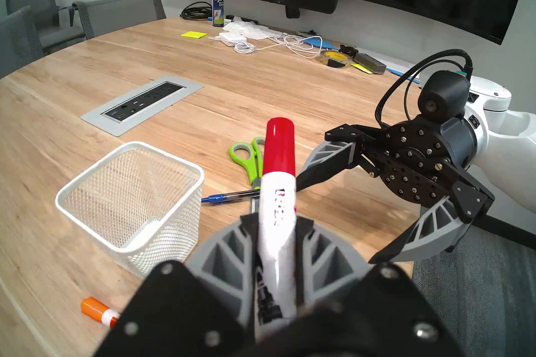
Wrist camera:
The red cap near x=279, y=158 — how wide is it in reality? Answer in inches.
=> Approx. 0.6 inches.
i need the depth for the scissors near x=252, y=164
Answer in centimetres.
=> Approx. 37.7 centimetres.
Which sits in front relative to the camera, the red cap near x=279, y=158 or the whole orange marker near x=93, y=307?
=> The red cap.
